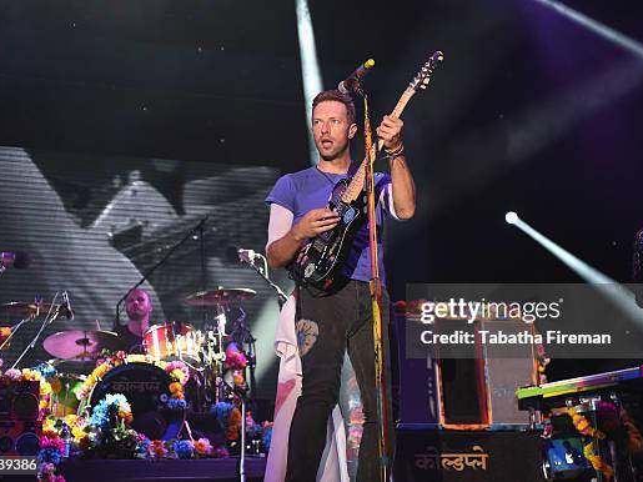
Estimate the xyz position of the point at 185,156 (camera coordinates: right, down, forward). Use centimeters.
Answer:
(-156, -96, 910)

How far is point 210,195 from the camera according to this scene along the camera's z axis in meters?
9.11

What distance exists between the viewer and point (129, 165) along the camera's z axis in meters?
8.92

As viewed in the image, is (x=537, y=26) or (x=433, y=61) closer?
(x=433, y=61)

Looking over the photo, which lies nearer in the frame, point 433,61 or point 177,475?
point 433,61

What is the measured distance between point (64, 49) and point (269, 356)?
400cm

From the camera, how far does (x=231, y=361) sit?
252 inches

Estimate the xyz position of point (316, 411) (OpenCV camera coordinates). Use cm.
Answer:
(-2, 64, 297)

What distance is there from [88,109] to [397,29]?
3.54m

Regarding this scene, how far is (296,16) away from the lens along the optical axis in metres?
8.50

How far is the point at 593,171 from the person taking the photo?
7819 mm

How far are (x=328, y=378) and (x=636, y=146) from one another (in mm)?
5506

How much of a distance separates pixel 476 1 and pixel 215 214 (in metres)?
3.65

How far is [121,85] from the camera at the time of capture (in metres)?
8.89

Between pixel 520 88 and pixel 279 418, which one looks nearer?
pixel 279 418

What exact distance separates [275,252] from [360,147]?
6089 millimetres

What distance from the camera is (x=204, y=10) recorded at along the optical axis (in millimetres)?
8331

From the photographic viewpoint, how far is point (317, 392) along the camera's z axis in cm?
299

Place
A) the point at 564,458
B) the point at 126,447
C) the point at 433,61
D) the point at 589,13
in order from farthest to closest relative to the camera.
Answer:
the point at 589,13
the point at 126,447
the point at 564,458
the point at 433,61

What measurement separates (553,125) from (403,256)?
2197 millimetres

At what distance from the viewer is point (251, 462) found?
523 centimetres

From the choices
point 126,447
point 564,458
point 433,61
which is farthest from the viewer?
point 126,447

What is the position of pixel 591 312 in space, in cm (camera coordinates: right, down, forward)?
(262, 70, 766)
